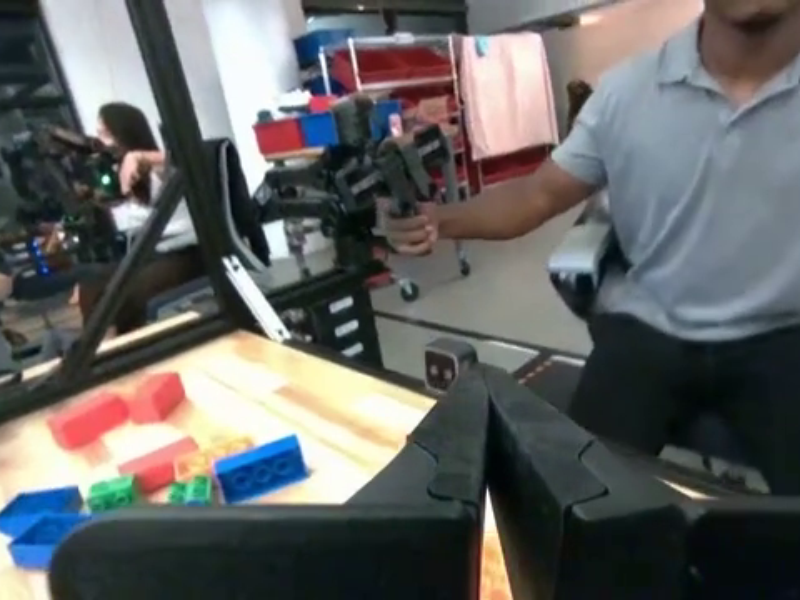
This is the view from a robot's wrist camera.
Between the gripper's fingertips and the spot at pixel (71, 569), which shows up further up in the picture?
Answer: the gripper's fingertips
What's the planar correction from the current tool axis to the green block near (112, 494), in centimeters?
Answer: left: 24.1 centimeters, down: 20.5 centimeters
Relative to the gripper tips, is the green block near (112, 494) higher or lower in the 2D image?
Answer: lower
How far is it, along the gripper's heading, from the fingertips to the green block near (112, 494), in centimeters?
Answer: approximately 22.0 centimeters
